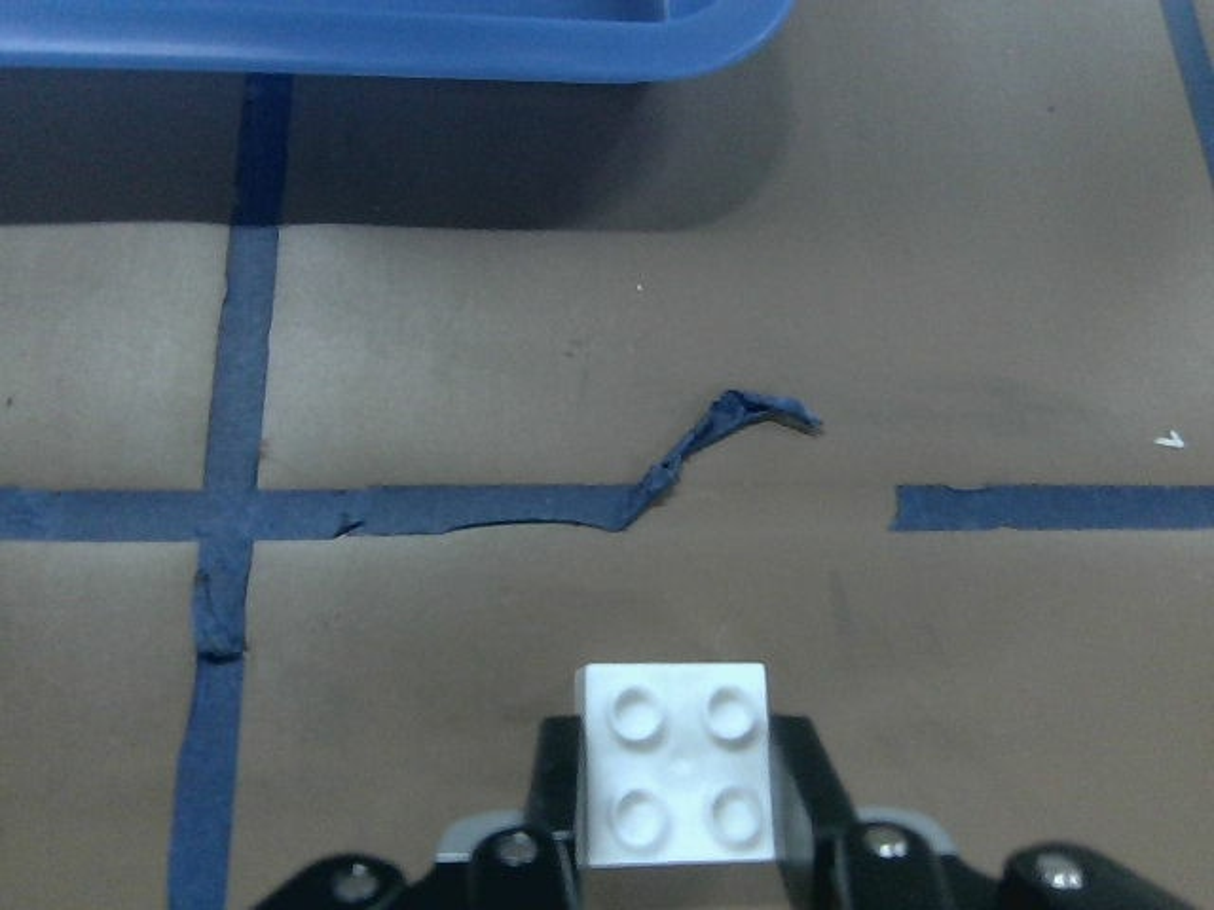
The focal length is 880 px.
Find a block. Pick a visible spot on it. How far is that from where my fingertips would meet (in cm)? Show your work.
Where the fingertips would meet: pixel (675, 772), depth: about 16.0 cm
Block: pixel (676, 772), depth: about 14.6 cm
Forward = object depth - fingertip depth = 14.6 - 16.0 = -1.4 cm
Right of the fingertips: about -0.1 cm
Down from the fingertips: about -0.5 cm
Total distance = sqrt(forward^2 + right^2 + down^2) = sqrt((-1.4)^2 + (-0.1)^2 + (-0.5)^2) = 1.5 cm
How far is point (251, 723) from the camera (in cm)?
15.9
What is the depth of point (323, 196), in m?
0.191
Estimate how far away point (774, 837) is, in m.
0.144
